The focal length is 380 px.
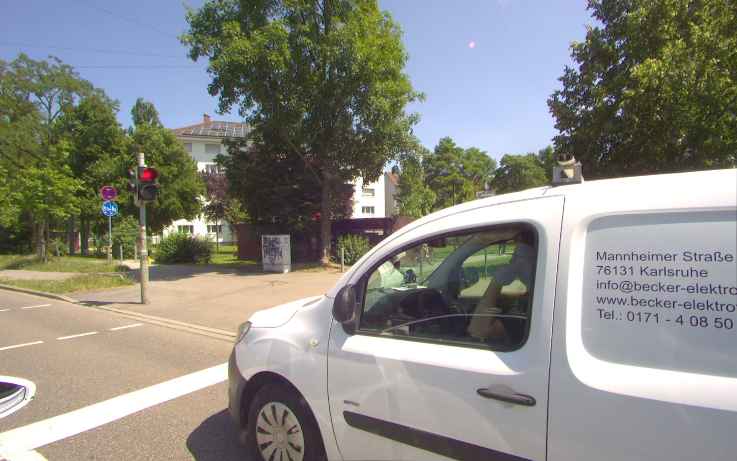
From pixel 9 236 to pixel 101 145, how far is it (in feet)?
35.0

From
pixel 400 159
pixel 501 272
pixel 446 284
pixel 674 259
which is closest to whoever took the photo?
pixel 674 259

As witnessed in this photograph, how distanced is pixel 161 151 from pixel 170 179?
6.97ft

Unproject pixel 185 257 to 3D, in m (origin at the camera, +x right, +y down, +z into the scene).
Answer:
(-9.63, 1.02, 19.80)

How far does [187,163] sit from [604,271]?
33113mm

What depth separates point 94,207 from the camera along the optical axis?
29.9m

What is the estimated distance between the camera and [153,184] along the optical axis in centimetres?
858

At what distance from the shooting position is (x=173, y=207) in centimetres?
2849

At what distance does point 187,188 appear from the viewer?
96.4 feet

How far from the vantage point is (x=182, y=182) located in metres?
29.6

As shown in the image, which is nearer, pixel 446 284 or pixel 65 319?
pixel 446 284

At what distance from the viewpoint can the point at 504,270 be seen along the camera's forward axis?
6.09 feet

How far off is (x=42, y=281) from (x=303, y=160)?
32.7 feet

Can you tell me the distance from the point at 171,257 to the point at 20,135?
1609cm

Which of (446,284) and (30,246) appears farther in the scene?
(30,246)

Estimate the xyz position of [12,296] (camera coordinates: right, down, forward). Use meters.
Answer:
(-9.53, 1.50, 10.06)

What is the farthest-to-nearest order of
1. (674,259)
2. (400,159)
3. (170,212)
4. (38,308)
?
(170,212)
(400,159)
(38,308)
(674,259)

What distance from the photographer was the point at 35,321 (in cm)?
698

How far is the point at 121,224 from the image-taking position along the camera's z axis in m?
28.3

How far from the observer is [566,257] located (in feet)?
5.06

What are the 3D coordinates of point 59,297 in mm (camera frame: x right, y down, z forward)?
(-7963, 1482, 9695)

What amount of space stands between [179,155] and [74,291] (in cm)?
2175

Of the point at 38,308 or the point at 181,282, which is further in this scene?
the point at 181,282
